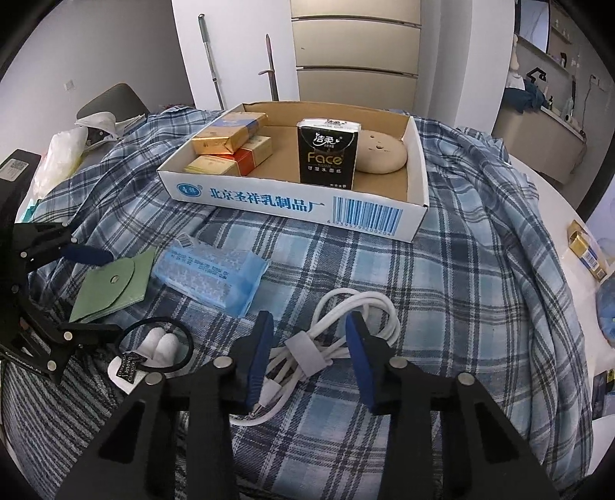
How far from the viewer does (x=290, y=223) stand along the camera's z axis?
19.1 centimetres

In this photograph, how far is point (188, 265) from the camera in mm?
139

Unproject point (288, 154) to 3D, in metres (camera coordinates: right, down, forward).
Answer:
(-0.020, -0.118, 0.256)

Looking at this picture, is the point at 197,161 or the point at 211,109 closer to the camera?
the point at 197,161

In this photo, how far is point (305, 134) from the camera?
0.168 m

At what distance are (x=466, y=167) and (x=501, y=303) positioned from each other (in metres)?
0.159

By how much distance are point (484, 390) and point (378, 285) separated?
10.6cm

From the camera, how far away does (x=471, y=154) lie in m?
0.200

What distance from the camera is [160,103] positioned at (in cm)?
218.4

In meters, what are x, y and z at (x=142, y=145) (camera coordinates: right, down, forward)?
(-0.272, -0.184, 0.291)

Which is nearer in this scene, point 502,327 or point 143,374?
point 143,374

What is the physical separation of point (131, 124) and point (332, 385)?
637mm

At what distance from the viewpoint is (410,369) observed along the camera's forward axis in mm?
71

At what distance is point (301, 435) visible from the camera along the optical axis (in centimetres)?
10.2

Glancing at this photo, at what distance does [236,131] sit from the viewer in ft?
0.707

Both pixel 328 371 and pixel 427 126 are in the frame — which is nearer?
pixel 328 371

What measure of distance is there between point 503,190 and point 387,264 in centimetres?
14.3

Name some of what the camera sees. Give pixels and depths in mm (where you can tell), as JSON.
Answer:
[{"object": "black tissue pack", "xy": [328, 154], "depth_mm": 178}, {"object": "cardboard box", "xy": [417, 185]}, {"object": "plaid cloth", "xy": [461, 269], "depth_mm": 155}, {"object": "blue tissue pack", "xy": [210, 275], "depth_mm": 136}]
